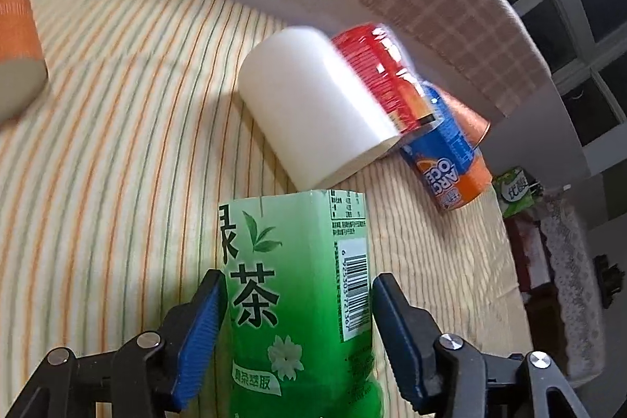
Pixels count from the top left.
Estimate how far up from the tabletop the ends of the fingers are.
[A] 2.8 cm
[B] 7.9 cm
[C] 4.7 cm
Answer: C
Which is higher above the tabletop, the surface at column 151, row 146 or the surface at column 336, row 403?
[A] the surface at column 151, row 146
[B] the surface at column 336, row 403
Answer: B
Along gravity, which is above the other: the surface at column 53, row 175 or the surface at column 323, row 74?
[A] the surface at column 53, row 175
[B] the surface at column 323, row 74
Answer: B
